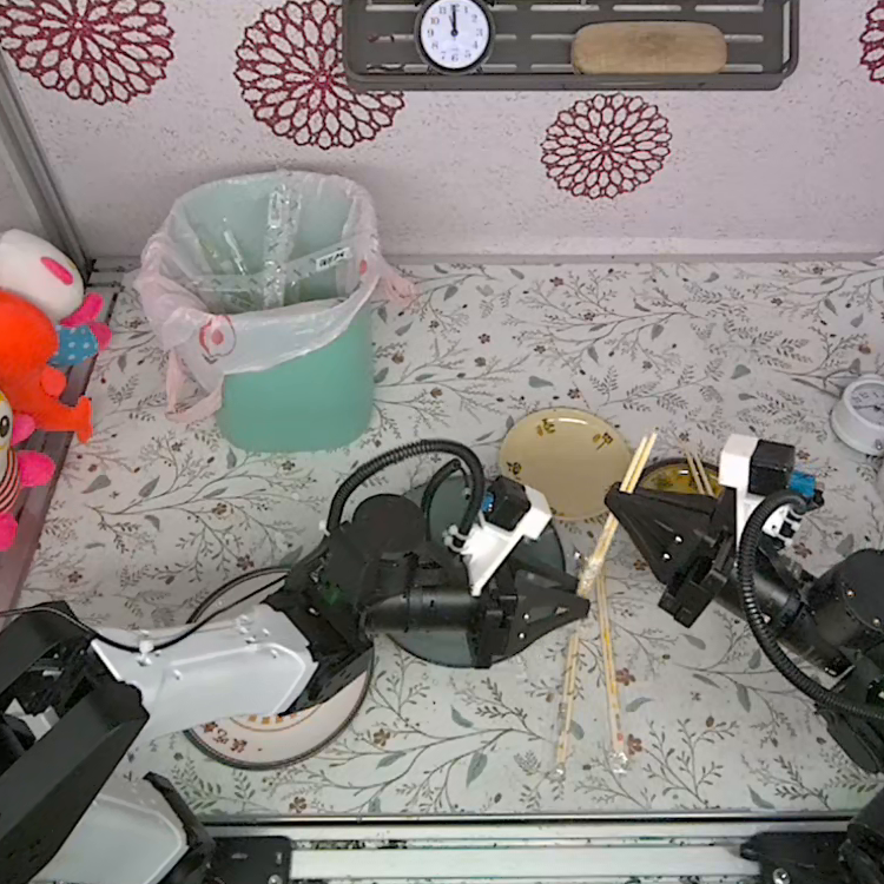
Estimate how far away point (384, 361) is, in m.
1.13
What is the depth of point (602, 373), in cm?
111.7
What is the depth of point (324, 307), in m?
0.84
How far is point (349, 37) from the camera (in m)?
0.91
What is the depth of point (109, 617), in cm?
91.6
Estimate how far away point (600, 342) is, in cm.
115.3
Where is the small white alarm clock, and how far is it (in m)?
(872, 408), 1.034 m
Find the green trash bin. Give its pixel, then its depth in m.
(266, 278), 0.923 m
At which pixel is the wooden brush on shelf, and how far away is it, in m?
(596, 48), 0.925 m
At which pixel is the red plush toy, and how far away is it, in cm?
(13, 337), 92.4 cm
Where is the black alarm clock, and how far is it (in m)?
(454, 31), 0.915 m
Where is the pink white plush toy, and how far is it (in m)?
(15, 263), 0.956 m
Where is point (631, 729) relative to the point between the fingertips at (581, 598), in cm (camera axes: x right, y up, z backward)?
6.0, -15.1, -8.8
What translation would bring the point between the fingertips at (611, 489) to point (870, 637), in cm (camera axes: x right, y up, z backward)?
15.0, -7.7, 11.6
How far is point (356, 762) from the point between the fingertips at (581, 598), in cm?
27.6
